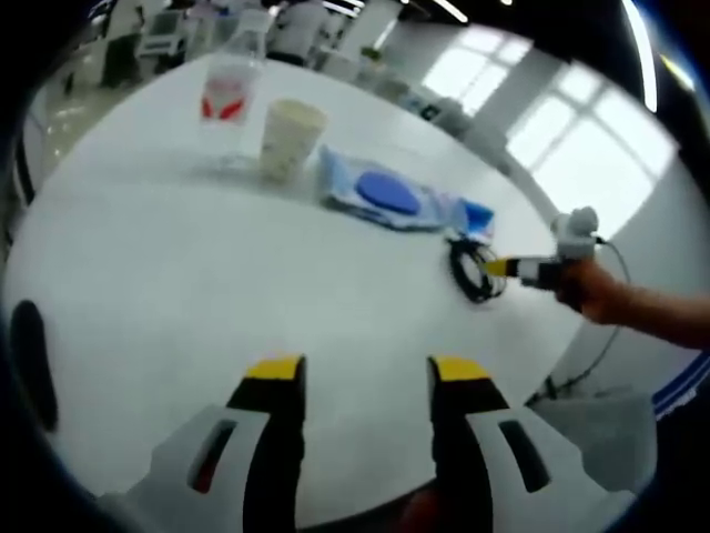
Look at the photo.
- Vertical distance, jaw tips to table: 4.8 centimetres.
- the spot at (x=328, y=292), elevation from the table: 0.0 centimetres.
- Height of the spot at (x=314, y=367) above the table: 0.0 centimetres.
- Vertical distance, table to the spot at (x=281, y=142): 4.8 centimetres.
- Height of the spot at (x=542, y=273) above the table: 9.3 centimetres.
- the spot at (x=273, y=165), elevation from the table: 1.8 centimetres.
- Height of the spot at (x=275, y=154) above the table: 3.3 centimetres.
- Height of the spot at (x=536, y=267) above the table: 9.1 centimetres.
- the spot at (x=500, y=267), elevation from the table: 4.3 centimetres.
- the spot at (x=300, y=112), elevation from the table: 7.1 centimetres.
